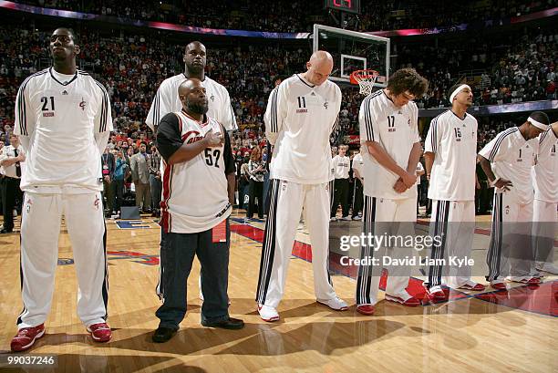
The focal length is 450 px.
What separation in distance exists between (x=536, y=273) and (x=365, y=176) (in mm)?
2656

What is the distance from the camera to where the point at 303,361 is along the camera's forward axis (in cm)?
278

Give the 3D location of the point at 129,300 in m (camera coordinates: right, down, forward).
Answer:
(-1.37, 1.05, 4.18)

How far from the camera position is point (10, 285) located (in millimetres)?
4625

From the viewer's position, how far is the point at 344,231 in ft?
31.1

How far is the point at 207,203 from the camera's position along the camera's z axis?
3217mm

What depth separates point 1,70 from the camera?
69.2 feet

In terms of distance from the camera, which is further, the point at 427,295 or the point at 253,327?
the point at 427,295

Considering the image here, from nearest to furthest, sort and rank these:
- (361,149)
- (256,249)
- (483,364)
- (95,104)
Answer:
(483,364) < (95,104) < (361,149) < (256,249)

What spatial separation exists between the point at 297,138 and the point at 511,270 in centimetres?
313

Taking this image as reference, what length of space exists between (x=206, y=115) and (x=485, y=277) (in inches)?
144

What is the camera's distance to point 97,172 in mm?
3277

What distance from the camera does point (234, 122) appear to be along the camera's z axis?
405 cm

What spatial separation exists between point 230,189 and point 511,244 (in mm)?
3419

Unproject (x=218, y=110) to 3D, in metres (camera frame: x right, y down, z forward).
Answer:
(-0.52, -0.65, 3.92)

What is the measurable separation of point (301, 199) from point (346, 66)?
29.7 ft

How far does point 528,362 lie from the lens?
2783 mm

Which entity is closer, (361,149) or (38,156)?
(38,156)

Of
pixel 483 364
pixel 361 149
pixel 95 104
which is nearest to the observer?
pixel 483 364

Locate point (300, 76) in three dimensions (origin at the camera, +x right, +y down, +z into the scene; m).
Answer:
(0.18, -0.94, 3.86)

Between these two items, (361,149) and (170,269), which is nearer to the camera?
(170,269)

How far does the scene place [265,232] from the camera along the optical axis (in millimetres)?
3818

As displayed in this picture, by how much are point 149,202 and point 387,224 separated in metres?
9.77
